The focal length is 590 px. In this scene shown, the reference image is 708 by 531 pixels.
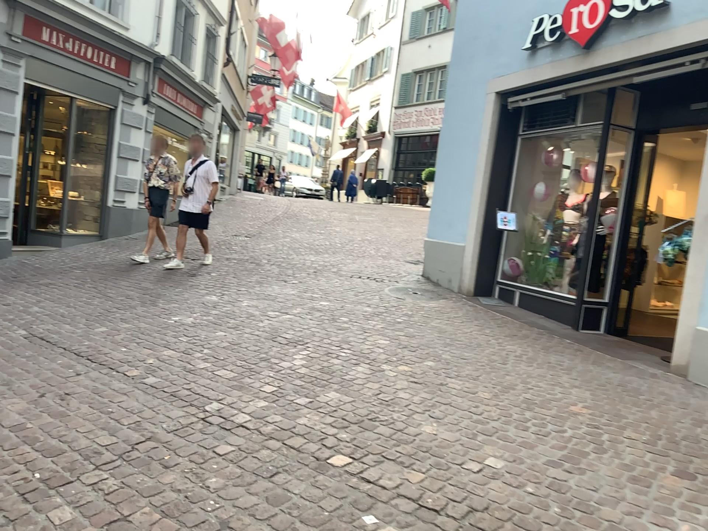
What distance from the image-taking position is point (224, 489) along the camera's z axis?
96.6 inches

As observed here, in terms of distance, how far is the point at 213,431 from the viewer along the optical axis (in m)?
3.00

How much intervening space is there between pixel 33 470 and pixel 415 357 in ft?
8.81

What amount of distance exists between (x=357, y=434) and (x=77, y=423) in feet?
4.73

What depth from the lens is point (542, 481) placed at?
2.62 meters

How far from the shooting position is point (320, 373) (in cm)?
397

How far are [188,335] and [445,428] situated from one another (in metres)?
2.49

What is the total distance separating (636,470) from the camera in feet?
9.14

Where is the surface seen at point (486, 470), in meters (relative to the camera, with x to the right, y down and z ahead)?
(0.63, 0.94, 2.70)

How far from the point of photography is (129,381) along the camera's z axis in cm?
368

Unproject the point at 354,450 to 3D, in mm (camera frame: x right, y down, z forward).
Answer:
(27, 890, 2842)

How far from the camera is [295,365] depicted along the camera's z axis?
4.12m

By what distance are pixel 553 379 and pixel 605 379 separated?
1.36 ft

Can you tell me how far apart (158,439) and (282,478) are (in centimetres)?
73

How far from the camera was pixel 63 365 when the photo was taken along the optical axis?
395cm

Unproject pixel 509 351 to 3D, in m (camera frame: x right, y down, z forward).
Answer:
(1.31, 0.70, 4.81)

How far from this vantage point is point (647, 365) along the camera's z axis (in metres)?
4.73
